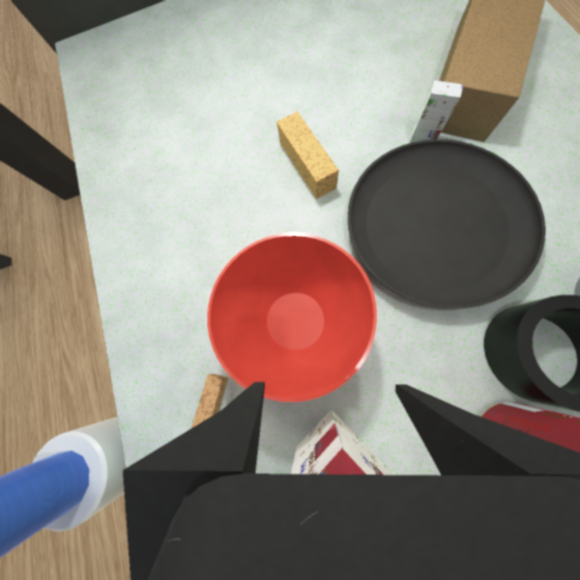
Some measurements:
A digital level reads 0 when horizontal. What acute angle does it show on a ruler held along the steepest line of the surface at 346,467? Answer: 0 deg
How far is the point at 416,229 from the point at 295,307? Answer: 17.2 cm
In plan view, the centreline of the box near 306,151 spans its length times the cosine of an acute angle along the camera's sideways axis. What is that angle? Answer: 62 deg
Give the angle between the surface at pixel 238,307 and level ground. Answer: 56 deg
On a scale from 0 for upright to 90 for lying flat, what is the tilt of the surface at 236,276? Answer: 20 deg
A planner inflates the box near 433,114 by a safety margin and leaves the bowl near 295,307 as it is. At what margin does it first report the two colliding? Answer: 20.5 cm
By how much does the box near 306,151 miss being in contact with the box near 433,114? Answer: 11.7 cm
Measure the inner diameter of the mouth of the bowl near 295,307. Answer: 14.7 cm
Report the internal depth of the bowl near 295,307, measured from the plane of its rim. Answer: 6.9 cm
